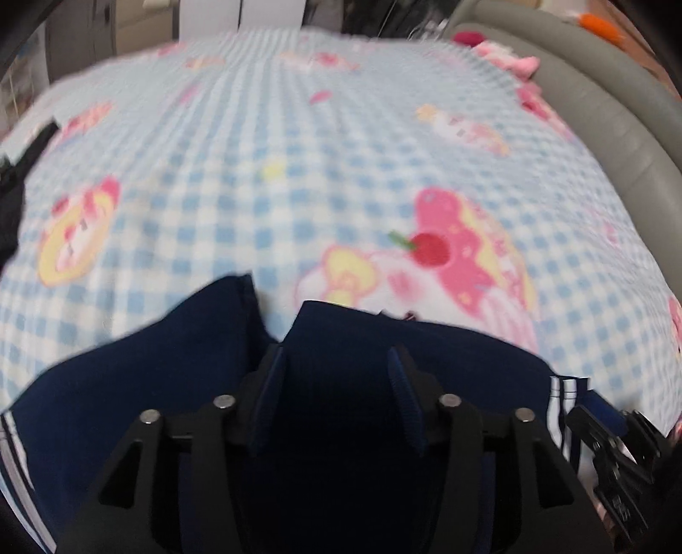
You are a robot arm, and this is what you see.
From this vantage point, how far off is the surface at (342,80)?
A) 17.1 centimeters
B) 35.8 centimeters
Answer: B)
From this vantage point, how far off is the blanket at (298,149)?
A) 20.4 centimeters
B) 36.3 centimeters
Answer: A)
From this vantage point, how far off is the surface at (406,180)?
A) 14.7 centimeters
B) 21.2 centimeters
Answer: B)
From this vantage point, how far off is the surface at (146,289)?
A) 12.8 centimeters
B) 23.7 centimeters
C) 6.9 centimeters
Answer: A)
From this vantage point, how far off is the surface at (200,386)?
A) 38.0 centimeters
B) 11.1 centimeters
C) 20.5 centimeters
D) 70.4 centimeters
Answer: B)
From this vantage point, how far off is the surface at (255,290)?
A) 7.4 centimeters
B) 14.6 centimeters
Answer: B)
